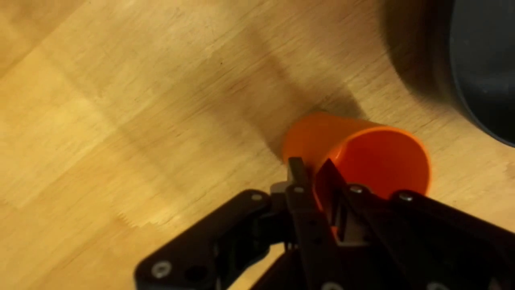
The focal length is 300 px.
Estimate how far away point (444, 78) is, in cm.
17.6
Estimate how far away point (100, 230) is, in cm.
26.4
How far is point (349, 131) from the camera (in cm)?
16.2
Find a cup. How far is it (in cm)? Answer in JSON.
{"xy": [384, 156], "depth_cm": 20.3}
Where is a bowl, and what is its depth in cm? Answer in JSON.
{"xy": [487, 69], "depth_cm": 22.5}
